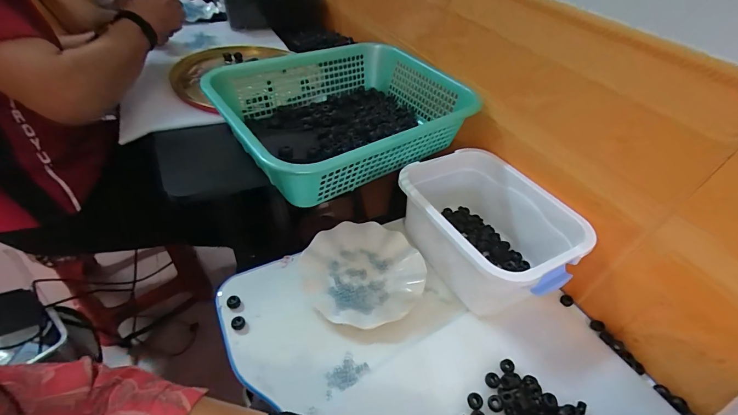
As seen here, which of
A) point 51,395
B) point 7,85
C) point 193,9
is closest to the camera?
point 51,395

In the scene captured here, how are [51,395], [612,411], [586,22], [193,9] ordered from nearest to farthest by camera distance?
[51,395], [586,22], [612,411], [193,9]

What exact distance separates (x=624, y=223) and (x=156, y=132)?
735mm

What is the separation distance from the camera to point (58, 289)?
29.80 inches

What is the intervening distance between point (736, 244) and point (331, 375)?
0.460m

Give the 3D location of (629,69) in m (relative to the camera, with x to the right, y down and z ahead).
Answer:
(0.286, -0.151, 0.376)

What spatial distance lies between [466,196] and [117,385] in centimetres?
55.0

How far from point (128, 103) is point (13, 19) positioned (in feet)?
0.570

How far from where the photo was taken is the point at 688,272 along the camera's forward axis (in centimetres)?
39.4

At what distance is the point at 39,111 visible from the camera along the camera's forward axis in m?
0.517

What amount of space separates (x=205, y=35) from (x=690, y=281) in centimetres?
108.6

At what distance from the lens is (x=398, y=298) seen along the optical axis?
504 mm

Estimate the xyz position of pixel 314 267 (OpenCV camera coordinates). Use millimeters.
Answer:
(-84, 93, 532)

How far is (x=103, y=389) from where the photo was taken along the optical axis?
0.294m

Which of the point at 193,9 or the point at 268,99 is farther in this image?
the point at 193,9

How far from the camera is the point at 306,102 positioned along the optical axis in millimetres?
674

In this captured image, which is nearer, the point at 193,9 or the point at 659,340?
the point at 659,340

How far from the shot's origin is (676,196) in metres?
0.389

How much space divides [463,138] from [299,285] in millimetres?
397

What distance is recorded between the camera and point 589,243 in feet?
1.441

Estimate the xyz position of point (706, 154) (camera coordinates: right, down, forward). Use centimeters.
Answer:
(34.7, -5.5, 35.3)

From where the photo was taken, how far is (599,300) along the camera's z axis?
508 mm

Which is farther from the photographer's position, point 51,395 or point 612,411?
point 612,411
